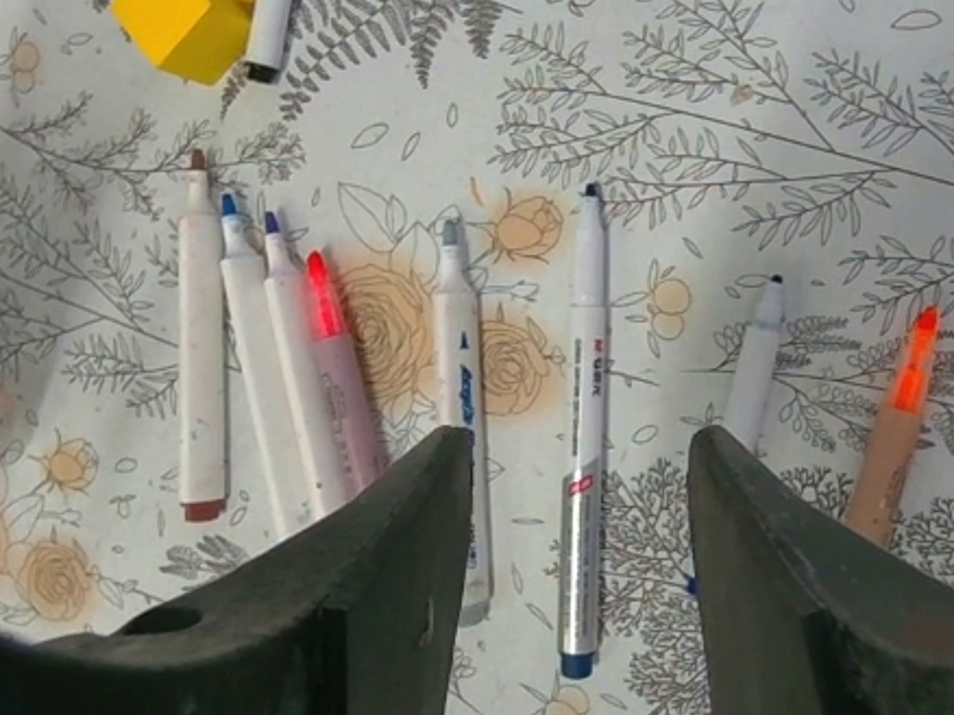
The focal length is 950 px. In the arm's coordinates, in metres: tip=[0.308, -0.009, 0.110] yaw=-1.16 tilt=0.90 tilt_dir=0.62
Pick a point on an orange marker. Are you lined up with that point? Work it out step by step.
Orange marker: at (896, 430)
Where the gripper would land, going straight down: (686, 398)
Gap right in the picture ≈ 0.054 m
Gap up in the picture ≈ -0.006 m
Picture right, in the arm's axes = (cos(yaw), sin(yaw)) = (cos(-1.16), sin(-1.16)) = (0.399, -0.917)
Picture up, in the arm's axes = (-sin(yaw), cos(yaw)) = (0.917, 0.399)
Move = gap right × picture right + gap up × picture up = 0.054 × (0.399, -0.917) + (-0.006) × (0.917, 0.399) = (0.016, -0.052) m
New position = tip + move = (0.308, -0.009) + (0.016, -0.052) = (0.324, -0.061) m
Length of the move = √(0.016² + (-0.052)²) = 0.054 m
Lined up (within 0.02 m)? 0.054 ≥ 0.02, so no
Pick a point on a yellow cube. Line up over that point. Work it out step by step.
Yellow cube: at (184, 11)
Where the gripper would land, going straight down: (686, 398)
Gap right in the picture ≈ -0.135 m
Gap up in the picture ≈ 0.109 m
Picture right, in the arm's axes = (cos(yaw), sin(yaw)) = (cos(-1.16), sin(-1.16)) = (0.399, -0.917)
Picture up, in the arm's axes = (-sin(yaw), cos(yaw)) = (0.917, 0.399)
Move = gap right × picture right + gap up × picture up = -0.135 × (0.399, -0.917) + 0.109 × (0.917, 0.399) = (0.046, 0.167) m
New position = tip + move = (0.308, -0.009) + (0.046, 0.167) = (0.354, 0.158) m
Length of the move = √(0.046² + 0.167²) = 0.173 m
Lined up before moving (within 0.02 m)? 0.173 ≥ 0.02, so no
